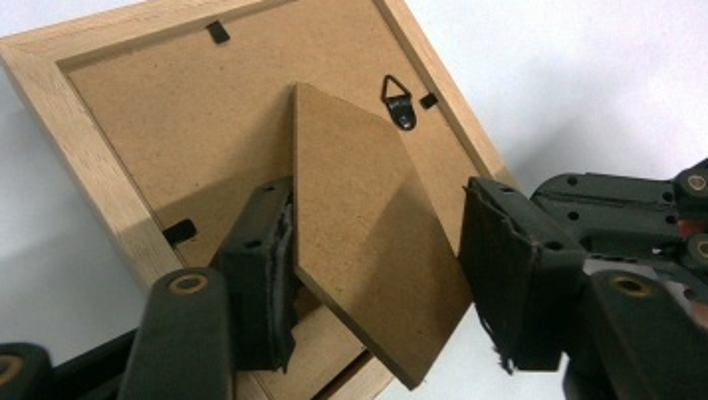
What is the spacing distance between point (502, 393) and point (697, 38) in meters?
0.335

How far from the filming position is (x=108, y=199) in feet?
0.316

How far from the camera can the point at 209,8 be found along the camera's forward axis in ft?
0.393

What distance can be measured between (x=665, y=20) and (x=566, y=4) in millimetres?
117

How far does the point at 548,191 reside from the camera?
135 mm

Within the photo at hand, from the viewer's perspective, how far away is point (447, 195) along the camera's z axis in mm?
145

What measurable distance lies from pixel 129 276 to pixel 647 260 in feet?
0.516

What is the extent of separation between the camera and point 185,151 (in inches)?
4.35

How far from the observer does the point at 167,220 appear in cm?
10.4

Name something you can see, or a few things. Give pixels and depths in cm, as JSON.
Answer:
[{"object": "hinged easel stand", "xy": [369, 238], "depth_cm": 8.5}]

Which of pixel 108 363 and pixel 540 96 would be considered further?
pixel 540 96

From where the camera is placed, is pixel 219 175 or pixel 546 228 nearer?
pixel 546 228

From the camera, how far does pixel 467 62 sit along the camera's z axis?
0.686ft

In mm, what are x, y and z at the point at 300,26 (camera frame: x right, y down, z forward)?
(-17, -55, 136)

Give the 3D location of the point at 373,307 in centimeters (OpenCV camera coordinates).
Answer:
(0.3, 1.9, 7.5)

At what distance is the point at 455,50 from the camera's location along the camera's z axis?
0.207 m

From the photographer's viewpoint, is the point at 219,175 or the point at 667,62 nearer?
the point at 219,175

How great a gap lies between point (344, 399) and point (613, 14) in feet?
0.996
